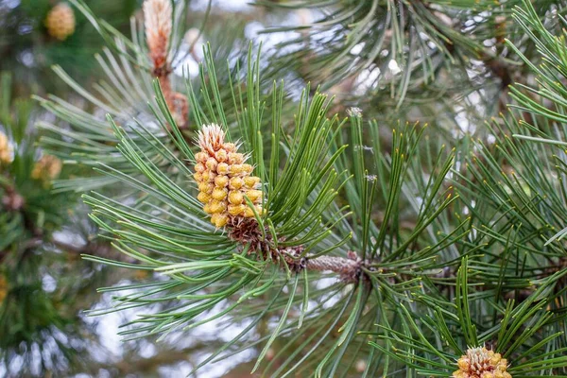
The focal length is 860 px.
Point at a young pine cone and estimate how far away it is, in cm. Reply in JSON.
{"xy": [224, 179], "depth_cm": 36.8}
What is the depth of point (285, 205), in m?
0.38
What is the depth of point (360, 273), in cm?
44.1
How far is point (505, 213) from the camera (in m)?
0.41
